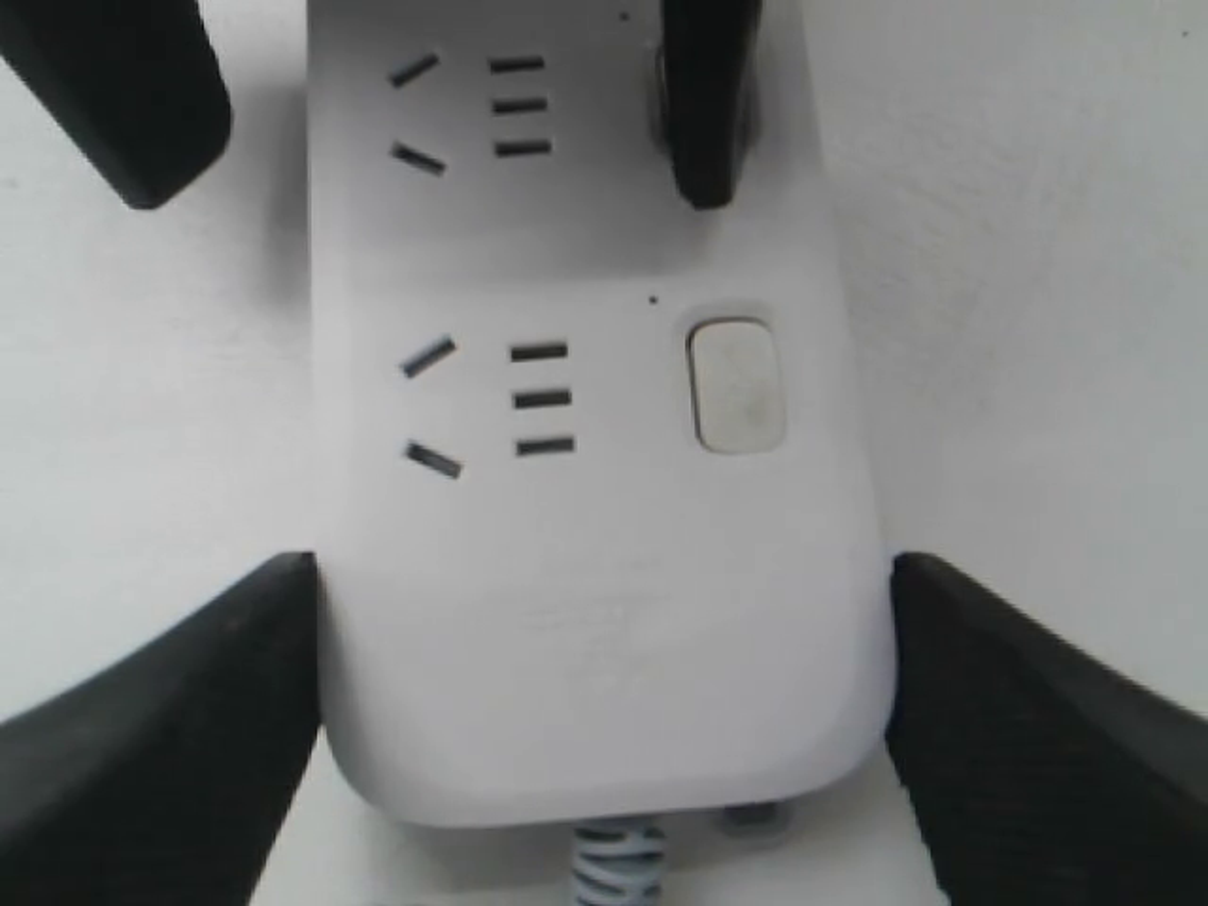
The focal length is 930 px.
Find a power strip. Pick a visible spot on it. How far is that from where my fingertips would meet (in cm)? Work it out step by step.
Where the fingertips would meet: at (613, 658), depth ≈ 12.0 cm
Power strip: at (606, 565), depth ≈ 10.8 cm
Ahead = object depth - fingertip depth = 10.8 - 12.0 = -1.2 cm
Right of the fingertips ≈ -0.1 cm
Down from the fingertips ≈ -1.4 cm
Straight-line distance = √(ahead² + right² + down²) = √((-1.2)² + (-0.1)² + (-1.4)²) = 1.8 cm
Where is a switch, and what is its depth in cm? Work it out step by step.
Pixel: (731, 353)
Edges: (730, 321), (744, 453)
Span in pixels = √((744 - 730)² + (453 - 321)²) = 133 px
Real span ≈ 1.6 cm
Depth = focal length × real span / span in pixels = 930 × 1.6 / 133 = 11.2 cm
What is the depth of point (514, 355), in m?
0.114
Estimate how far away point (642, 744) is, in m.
0.106
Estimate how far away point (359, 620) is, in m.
0.108
